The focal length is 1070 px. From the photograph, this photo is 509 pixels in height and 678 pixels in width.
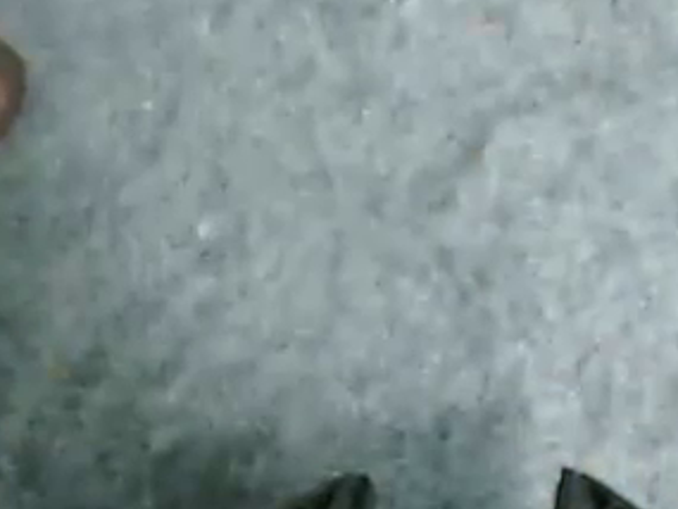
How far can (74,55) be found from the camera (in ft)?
0.527

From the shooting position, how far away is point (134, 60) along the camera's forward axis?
0.522 ft

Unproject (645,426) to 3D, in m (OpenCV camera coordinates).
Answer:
(0.040, 0.022, 0.136)

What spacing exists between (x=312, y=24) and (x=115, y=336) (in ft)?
0.170

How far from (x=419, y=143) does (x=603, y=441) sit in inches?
1.89

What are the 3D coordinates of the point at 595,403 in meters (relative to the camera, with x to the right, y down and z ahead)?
(0.034, 0.020, 0.138)

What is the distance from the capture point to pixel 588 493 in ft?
0.388

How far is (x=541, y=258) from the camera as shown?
14.3 cm

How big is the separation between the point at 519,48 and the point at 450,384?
4.9 centimetres

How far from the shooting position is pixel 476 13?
0.154 meters

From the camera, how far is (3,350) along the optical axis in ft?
0.496

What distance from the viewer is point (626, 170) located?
0.475 feet

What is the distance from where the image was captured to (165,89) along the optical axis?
157mm

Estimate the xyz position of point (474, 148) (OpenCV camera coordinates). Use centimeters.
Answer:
(1.9, -1.5, 14.9)

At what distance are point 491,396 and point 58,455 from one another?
0.190 ft

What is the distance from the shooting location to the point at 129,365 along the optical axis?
14.8 centimetres

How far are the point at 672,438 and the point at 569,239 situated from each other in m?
0.030

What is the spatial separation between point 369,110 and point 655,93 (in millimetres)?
40
